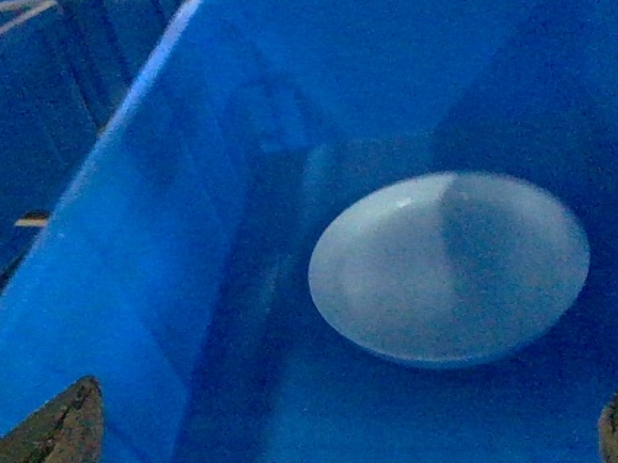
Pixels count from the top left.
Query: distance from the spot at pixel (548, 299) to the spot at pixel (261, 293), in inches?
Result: 8.1 in
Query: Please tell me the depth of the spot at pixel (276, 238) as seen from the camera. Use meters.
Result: 0.497 m
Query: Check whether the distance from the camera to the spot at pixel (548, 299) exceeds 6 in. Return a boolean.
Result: true
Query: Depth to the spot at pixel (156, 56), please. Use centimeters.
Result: 42.2 cm
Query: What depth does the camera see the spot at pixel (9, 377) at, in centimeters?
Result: 22.9 cm
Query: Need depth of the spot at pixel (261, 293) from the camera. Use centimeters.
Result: 45.3 cm
